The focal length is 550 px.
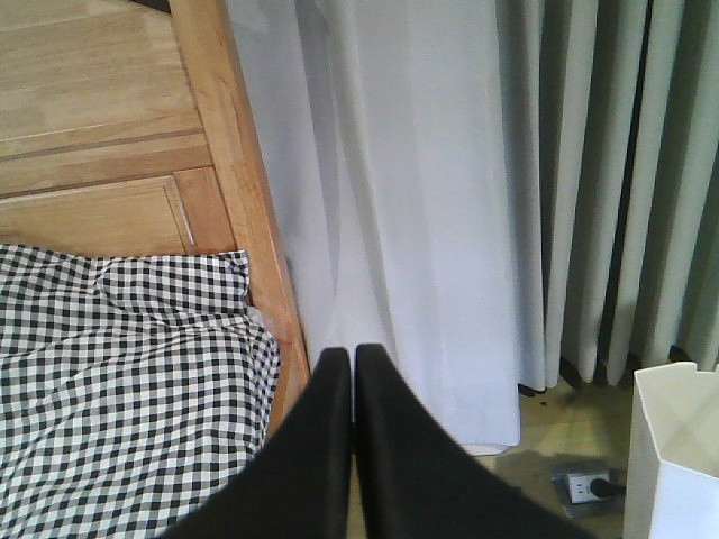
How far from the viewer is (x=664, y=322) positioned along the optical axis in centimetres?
124.4

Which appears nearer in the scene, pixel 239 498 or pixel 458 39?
pixel 239 498

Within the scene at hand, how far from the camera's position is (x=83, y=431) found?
27.50 inches

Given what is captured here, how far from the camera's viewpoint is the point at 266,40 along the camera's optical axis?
2.964 feet

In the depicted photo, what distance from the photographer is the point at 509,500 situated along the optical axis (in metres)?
0.07

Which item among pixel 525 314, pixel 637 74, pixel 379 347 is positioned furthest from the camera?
pixel 525 314

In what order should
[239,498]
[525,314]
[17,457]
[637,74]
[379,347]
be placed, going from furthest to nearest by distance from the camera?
[525,314]
[637,74]
[17,457]
[379,347]
[239,498]

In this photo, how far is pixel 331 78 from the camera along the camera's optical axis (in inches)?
35.39

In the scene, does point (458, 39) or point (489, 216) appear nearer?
point (458, 39)

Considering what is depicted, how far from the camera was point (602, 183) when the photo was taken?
3.525 feet

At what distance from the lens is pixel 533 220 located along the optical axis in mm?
1087

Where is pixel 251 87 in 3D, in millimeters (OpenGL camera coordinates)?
(-159, 261, -920)

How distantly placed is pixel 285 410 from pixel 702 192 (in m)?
0.89

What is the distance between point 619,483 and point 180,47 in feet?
3.67

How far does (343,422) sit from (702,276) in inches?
54.25

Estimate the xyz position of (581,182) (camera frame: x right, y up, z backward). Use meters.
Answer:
(0.468, 0.127, -1.129)

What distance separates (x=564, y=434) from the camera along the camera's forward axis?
48.98 inches

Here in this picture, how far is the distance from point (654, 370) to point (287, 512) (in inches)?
31.91

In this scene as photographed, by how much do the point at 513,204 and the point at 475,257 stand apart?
15.5cm

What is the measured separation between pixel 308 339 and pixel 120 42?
0.59m

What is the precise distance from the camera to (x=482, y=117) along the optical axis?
907 mm

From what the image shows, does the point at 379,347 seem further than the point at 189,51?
No

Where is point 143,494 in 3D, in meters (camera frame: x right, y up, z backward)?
(-0.223, -0.272, -0.615)
